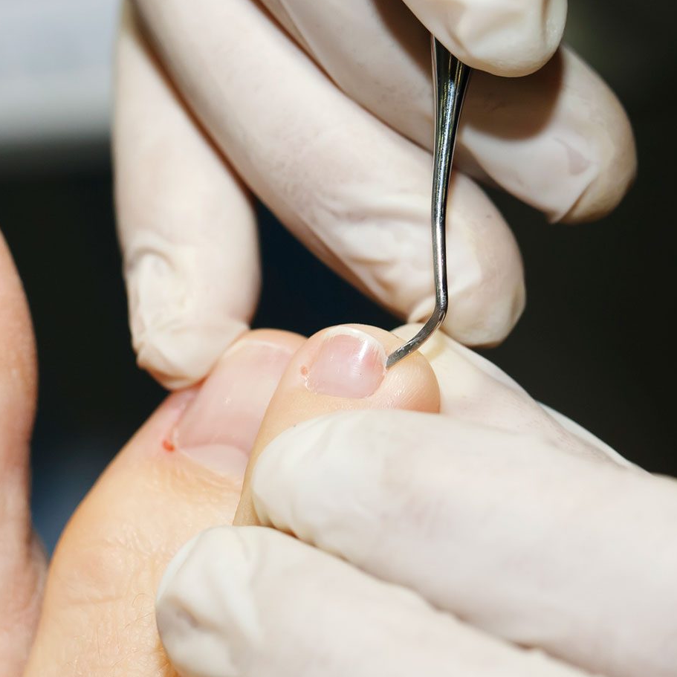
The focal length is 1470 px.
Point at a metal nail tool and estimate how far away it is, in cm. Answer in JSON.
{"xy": [442, 176], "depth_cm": 16.6}
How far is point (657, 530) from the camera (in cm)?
13.5
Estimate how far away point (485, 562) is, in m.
0.139
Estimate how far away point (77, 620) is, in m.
0.184
